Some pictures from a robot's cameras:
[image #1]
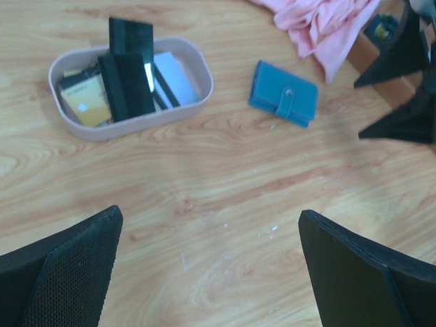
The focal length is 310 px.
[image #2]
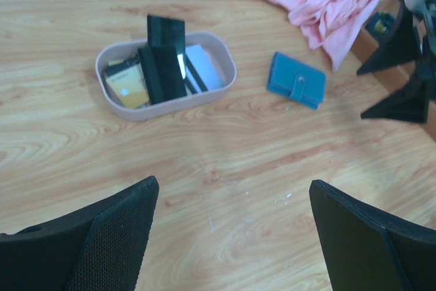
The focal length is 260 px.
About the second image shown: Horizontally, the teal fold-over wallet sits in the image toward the right.
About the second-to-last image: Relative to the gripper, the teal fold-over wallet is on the right.
